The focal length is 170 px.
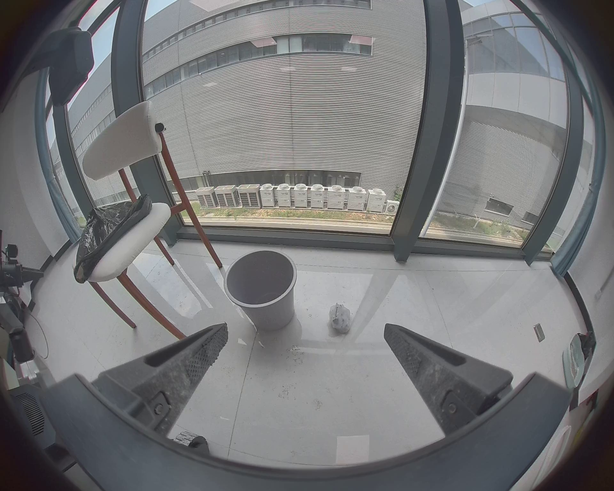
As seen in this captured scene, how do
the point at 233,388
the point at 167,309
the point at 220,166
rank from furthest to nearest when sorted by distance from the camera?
the point at 220,166 > the point at 167,309 > the point at 233,388

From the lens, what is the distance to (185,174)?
0.691 metres

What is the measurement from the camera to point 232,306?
52.7cm

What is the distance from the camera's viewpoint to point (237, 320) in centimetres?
48.6

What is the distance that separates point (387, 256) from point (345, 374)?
553mm

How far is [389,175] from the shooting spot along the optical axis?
61.2cm

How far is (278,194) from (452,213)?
89.1cm

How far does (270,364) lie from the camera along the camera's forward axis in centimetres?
38.8

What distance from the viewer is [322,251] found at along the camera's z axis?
2.527 ft

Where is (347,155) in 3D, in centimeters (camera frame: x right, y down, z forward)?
(16.0, -35.2, 58.9)

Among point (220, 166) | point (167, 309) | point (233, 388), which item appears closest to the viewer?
point (233, 388)

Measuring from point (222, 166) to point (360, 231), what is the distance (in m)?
0.732

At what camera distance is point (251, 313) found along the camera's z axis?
356mm

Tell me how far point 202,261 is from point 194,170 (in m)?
0.441

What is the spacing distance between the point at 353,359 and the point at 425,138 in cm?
74.7

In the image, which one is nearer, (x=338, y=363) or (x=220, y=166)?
(x=338, y=363)

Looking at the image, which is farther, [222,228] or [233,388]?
[222,228]

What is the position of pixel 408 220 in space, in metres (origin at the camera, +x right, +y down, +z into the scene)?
(0.419, -0.105, 0.610)

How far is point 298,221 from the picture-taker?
0.828m

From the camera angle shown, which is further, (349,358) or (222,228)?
(222,228)

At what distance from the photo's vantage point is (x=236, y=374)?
35.8 cm

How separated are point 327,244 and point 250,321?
479mm

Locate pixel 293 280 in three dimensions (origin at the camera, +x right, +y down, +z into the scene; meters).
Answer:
(-0.031, 0.079, 0.378)
